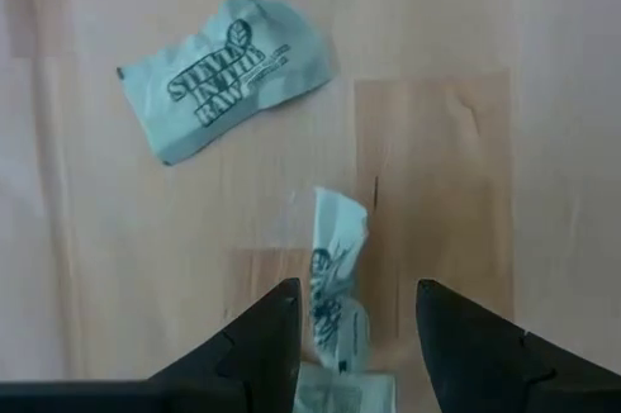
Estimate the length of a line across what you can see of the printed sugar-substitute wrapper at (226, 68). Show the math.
Physical span ~ 5.8 cm
Edge pixels: (137, 116), (309, 24)
Apparent span = sqrt((309 - 137)**2 + (116 - 24)**2) = 195 px
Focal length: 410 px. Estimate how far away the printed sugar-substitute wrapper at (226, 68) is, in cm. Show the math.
Distance = focal length * physical span / apparent span = 410 * 5.8 / 195 = 12.2 cm
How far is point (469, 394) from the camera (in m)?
0.076
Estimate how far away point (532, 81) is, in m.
0.113
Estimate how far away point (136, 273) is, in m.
0.130
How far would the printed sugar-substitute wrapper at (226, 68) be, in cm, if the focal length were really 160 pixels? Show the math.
Distance = focal length * physical span / apparent span = 160 * 5.8 / 195 = 4.8 cm
